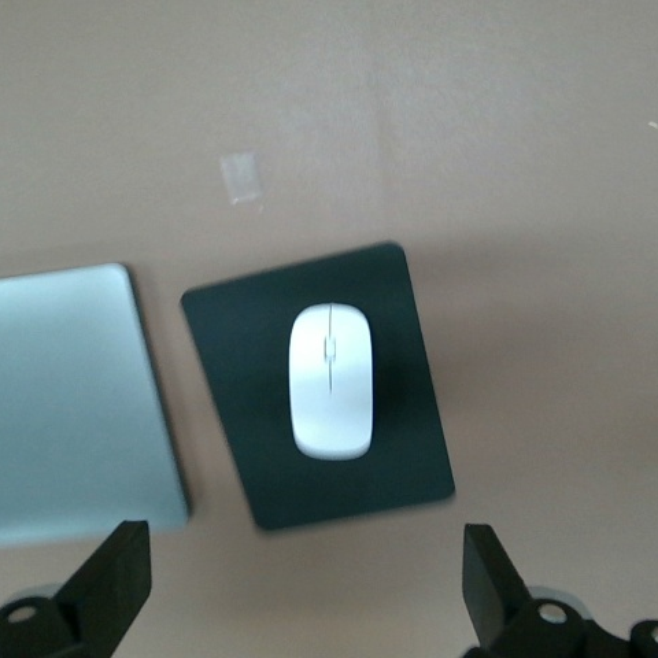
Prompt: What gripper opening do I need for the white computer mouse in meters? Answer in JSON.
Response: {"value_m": 0.058}

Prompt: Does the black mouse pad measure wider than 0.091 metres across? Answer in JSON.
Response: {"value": true}

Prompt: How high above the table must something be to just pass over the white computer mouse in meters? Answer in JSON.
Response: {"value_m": 0.015}

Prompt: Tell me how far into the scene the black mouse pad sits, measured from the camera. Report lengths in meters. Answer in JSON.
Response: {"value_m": 0.381}

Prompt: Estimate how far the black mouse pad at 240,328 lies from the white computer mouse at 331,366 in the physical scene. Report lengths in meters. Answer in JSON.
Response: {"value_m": 0.070}

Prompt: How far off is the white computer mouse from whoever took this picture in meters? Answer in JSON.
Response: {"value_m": 0.376}

